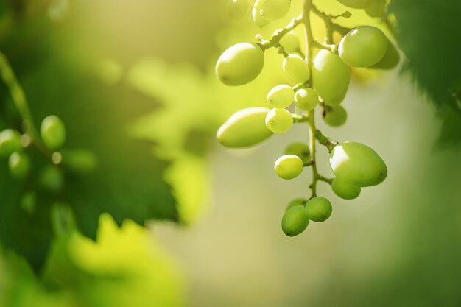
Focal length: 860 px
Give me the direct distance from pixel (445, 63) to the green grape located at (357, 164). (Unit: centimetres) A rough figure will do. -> 5 cm.
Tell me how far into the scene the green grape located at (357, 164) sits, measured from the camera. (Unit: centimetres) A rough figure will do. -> 29 cm.
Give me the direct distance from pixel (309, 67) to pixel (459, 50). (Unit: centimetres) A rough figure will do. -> 5 cm.
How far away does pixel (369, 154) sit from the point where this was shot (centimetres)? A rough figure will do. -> 29 cm.
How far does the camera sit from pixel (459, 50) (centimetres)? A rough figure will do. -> 31 cm.
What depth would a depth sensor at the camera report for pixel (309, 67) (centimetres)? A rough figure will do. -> 31 cm.
